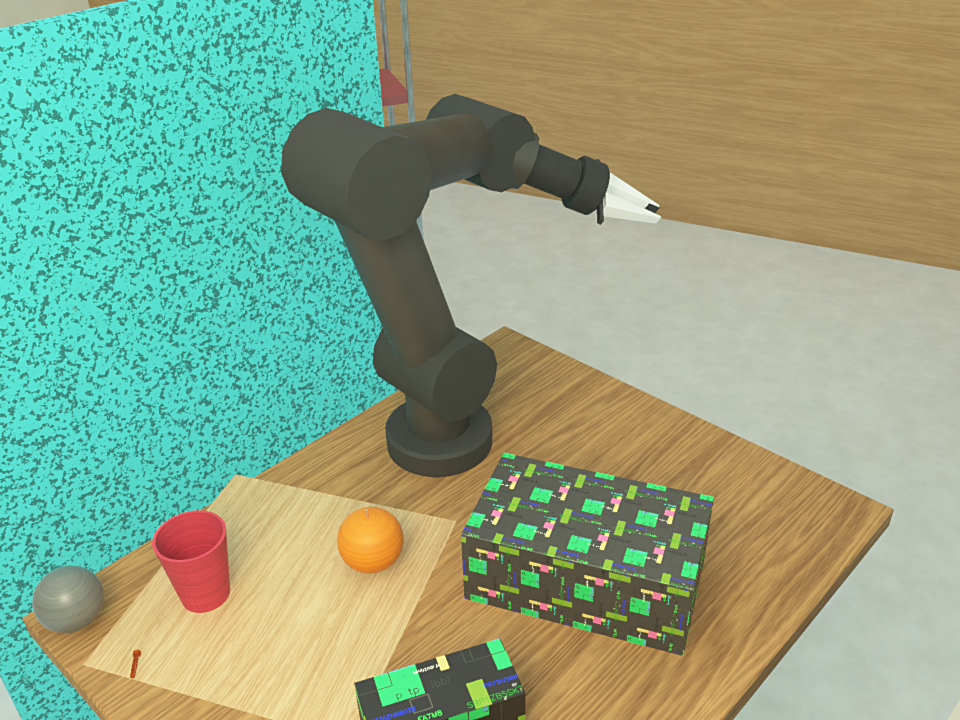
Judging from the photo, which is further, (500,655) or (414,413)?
(414,413)

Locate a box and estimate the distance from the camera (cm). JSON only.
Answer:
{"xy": [588, 551], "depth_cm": 89.6}

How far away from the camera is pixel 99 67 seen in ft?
3.512

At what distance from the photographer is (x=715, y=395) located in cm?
235.5

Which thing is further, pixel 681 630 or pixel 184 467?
pixel 184 467

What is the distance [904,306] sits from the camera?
105.45 inches

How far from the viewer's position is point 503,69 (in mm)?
3157

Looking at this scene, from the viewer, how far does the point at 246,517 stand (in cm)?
108.3

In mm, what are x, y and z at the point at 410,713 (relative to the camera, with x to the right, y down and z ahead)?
(-58, 297, 785)

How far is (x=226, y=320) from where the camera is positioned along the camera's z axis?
4.397 ft

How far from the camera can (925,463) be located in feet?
6.962

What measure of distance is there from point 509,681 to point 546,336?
1.831 meters

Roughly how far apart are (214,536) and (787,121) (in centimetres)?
239.2

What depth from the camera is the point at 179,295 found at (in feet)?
4.153

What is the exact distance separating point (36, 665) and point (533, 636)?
799 mm

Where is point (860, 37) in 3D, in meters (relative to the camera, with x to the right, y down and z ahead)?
(1.067, -0.904, 2.622)

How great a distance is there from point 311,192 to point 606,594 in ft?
1.567

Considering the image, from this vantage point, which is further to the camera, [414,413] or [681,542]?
[414,413]
